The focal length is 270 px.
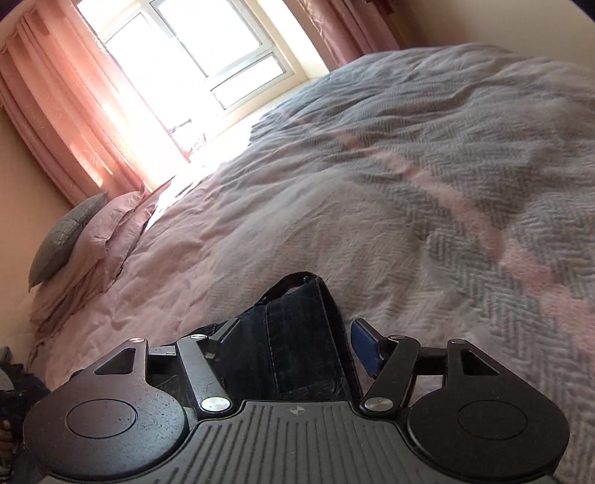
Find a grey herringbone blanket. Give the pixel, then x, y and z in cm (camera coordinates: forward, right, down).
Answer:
(465, 149), at (24.2, 18.6, -11.5)

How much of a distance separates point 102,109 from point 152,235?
54.39 inches

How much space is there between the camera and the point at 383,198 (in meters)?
0.262

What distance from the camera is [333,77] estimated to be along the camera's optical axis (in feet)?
3.115

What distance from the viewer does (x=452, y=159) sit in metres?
0.245

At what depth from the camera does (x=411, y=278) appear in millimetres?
183

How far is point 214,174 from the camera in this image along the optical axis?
2.672 feet

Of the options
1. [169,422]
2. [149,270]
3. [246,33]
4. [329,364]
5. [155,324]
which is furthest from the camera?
[246,33]

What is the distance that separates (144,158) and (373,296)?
1.886m

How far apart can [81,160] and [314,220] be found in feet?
6.615

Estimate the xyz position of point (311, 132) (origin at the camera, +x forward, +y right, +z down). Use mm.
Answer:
(596, 41, -283)

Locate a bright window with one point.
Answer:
(186, 56)

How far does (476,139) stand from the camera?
244 millimetres

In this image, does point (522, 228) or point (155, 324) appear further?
point (155, 324)

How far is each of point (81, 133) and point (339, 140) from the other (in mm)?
1905

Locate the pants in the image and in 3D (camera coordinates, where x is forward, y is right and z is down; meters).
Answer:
(298,335), at (0.169, 0.002, 0.050)

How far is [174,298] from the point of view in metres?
0.390

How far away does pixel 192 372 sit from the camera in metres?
0.070

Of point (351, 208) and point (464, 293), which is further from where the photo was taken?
point (351, 208)

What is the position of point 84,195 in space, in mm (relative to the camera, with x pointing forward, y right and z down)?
(1640, -1611, -461)
